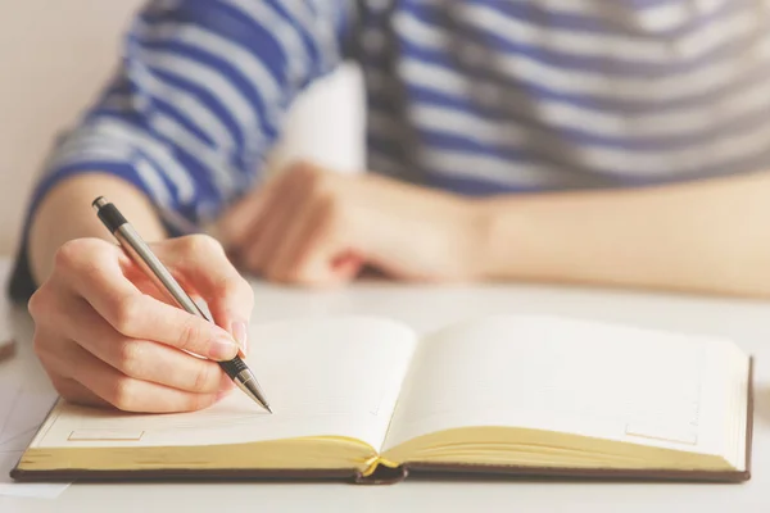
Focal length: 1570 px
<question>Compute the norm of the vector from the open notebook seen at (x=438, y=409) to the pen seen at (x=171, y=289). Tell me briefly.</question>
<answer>Best guess: 4.8in.</answer>
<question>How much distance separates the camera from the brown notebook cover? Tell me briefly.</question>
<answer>Somewhere near 24.9in.</answer>
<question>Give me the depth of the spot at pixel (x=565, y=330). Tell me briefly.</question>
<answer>The spot at pixel (x=565, y=330) sits about 28.7in away.</answer>
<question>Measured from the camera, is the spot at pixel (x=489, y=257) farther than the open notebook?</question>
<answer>Yes.</answer>
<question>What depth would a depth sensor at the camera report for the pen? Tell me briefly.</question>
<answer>It's roughly 26.0in from the lens.</answer>
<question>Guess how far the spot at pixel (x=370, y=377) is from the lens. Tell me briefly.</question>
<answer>Depth: 26.7in.</answer>
